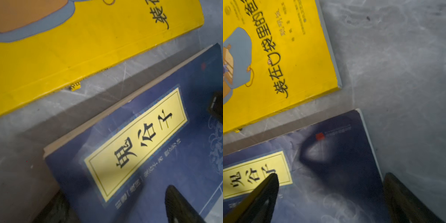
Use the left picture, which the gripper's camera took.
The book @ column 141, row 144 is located 3 cm from the end effector's fingertips.
